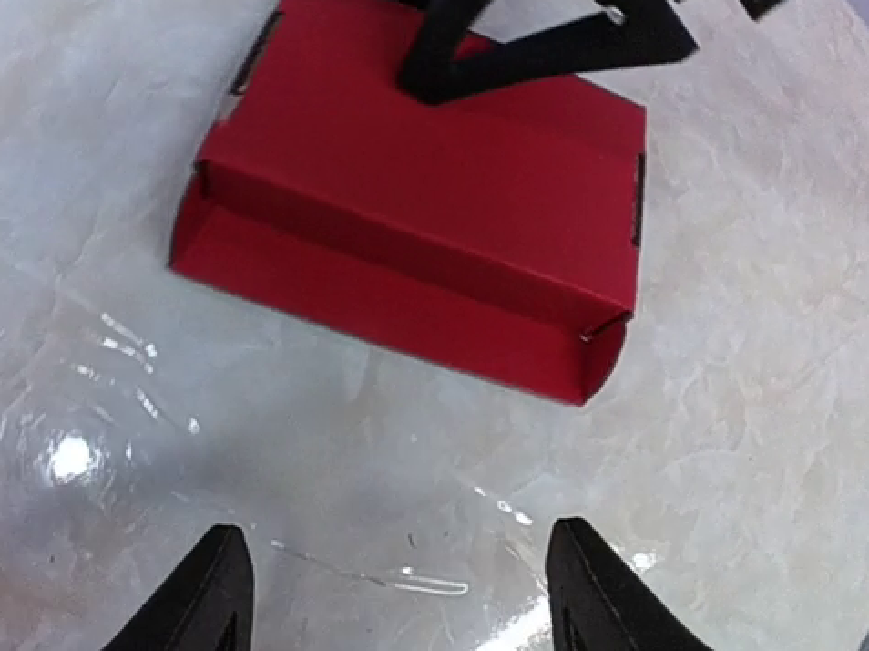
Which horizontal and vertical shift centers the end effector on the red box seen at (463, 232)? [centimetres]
1.9 cm right, 1.3 cm up
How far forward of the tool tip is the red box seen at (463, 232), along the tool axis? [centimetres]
8.9 cm
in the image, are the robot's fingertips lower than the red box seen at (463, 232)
yes
